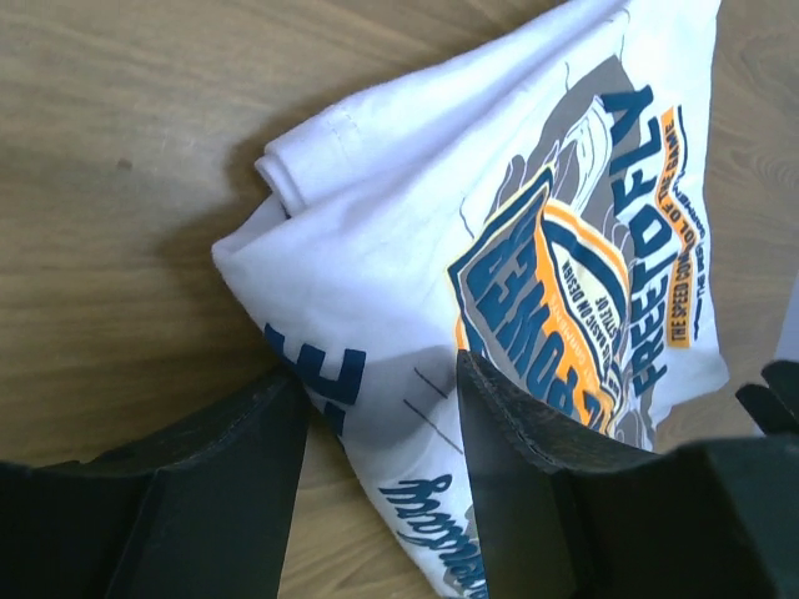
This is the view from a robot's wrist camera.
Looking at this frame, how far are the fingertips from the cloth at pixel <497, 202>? 61mm.
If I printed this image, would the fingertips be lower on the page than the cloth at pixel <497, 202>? Yes.
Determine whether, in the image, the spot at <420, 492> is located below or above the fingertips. Below.
